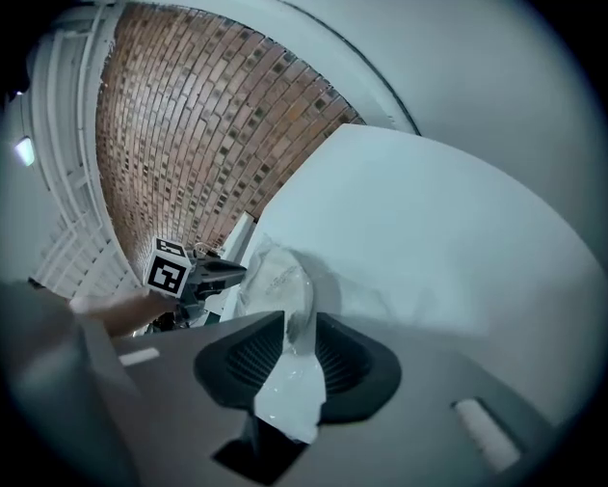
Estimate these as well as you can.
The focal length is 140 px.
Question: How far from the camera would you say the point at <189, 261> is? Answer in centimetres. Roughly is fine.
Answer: That's 20 cm.

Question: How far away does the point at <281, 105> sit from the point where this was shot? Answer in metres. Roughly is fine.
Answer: About 0.49 m from the camera.

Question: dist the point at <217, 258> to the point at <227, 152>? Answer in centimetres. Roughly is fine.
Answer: Roughly 66 cm in a straight line.

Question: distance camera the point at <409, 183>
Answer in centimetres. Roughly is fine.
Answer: Roughly 12 cm.

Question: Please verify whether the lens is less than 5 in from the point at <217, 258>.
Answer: No.

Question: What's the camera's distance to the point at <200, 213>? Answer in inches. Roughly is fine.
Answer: About 37 in from the camera.

